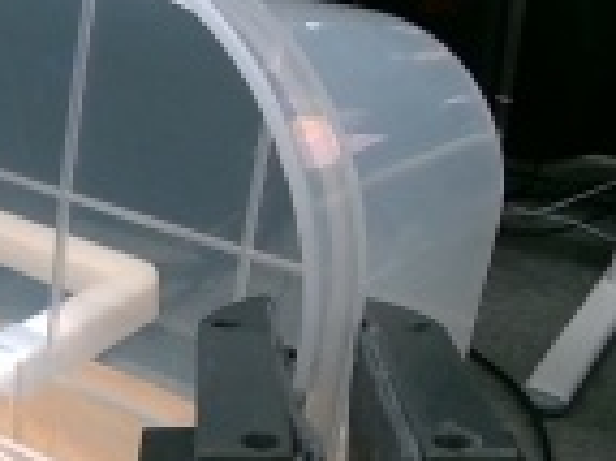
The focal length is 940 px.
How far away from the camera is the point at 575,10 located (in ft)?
6.052

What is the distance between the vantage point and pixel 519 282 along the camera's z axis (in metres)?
1.684

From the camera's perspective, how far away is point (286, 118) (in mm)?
109

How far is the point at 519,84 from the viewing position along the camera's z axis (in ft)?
6.440

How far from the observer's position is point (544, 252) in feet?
5.781
